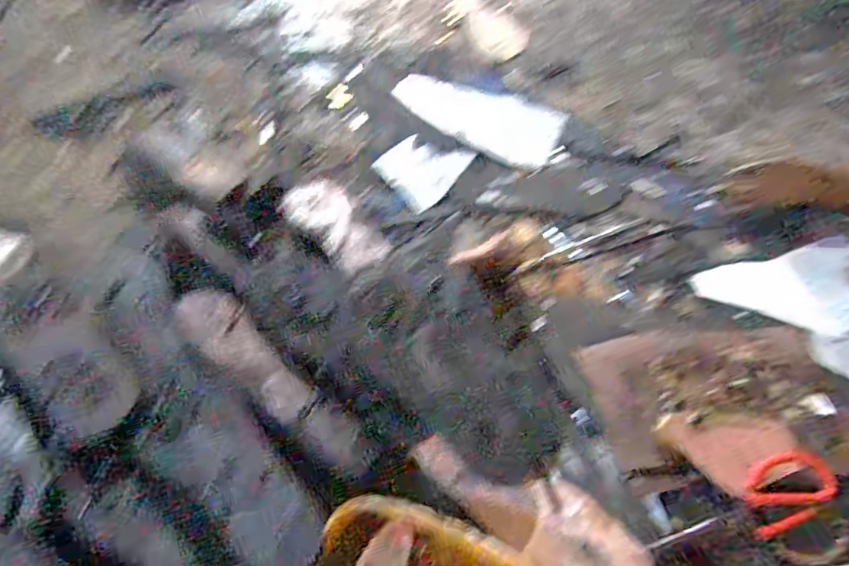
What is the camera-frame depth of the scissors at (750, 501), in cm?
52.3
